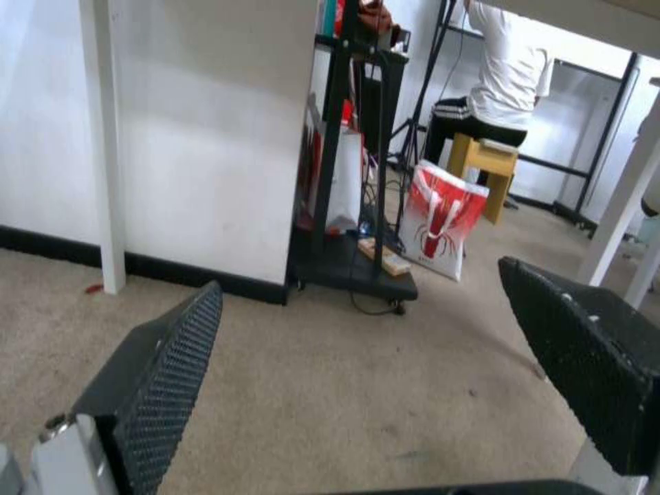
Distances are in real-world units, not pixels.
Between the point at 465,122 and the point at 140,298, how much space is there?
195.8 centimetres

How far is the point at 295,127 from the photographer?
2.649ft

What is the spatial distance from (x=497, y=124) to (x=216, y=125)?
5.869ft

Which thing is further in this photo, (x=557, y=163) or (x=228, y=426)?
(x=557, y=163)

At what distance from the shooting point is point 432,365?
2.957ft

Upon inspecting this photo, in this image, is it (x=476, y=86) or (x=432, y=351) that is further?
(x=476, y=86)

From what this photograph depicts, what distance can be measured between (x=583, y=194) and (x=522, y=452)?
280.0 cm

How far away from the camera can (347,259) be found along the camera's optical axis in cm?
109.0

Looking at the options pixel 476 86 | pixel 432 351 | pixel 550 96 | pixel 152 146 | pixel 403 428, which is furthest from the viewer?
pixel 550 96

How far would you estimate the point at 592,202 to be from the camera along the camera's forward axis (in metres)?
2.808

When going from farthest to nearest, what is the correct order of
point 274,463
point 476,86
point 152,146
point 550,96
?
point 550,96
point 476,86
point 152,146
point 274,463

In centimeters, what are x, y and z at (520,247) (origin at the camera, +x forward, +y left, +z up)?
(195.5, -111.1, 2.6)

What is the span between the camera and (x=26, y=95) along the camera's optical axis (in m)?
0.757

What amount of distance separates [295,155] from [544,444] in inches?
30.60

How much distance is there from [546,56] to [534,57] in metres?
0.093

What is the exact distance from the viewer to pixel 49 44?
727mm

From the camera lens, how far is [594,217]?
9.290 feet

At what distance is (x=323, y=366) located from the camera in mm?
800

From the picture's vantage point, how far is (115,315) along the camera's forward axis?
775 mm

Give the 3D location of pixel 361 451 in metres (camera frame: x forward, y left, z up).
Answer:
(0.639, -0.057, -0.286)

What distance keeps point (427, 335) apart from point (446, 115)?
160.6 centimetres

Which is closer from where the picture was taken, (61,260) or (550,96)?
(61,260)

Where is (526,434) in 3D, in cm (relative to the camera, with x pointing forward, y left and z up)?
(77.6, -45.4, -31.9)
